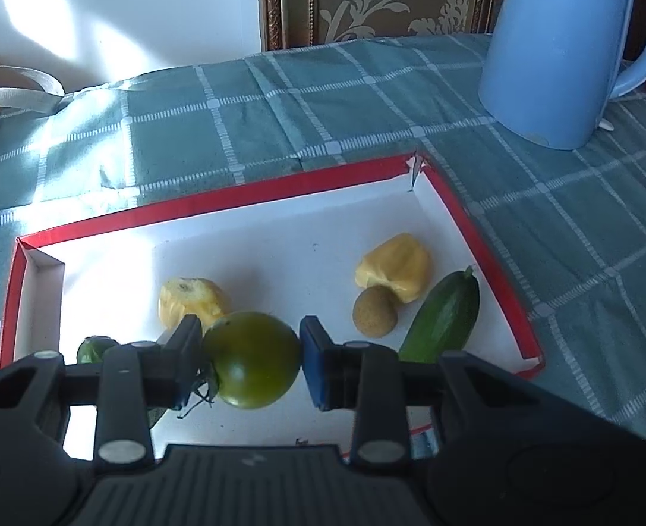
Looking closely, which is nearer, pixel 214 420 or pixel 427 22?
pixel 214 420

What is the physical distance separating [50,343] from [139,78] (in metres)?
0.35

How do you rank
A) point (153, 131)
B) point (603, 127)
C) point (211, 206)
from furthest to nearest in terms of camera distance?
point (603, 127)
point (153, 131)
point (211, 206)

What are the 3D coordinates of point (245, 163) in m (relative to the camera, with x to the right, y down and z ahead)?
(-0.066, -0.085, 0.370)

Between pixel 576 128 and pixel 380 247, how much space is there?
0.29 m

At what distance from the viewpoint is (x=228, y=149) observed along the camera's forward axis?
38.2cm

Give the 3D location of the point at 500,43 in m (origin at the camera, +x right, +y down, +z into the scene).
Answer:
(0.194, -0.219, 0.396)

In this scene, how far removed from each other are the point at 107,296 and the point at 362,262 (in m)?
0.17

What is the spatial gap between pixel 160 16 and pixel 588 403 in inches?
26.68

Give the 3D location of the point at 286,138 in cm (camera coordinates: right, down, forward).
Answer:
(-3.2, -11.4, 39.5)

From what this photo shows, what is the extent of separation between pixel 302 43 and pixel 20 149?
1.309 ft

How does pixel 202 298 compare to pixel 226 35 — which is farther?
pixel 226 35

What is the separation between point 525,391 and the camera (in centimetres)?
8.1

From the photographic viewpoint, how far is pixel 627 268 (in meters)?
0.33

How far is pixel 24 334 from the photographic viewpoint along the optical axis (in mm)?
241

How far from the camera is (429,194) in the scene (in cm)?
33.4

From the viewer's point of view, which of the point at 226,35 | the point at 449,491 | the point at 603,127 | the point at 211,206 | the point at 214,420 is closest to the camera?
the point at 449,491

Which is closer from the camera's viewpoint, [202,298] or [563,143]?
[202,298]

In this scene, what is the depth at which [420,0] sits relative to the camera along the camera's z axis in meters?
0.58

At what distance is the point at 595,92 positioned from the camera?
377 mm

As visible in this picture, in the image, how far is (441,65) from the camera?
1.623 feet

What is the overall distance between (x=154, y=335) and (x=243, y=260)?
8.0cm

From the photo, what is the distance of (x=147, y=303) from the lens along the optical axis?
0.28 m
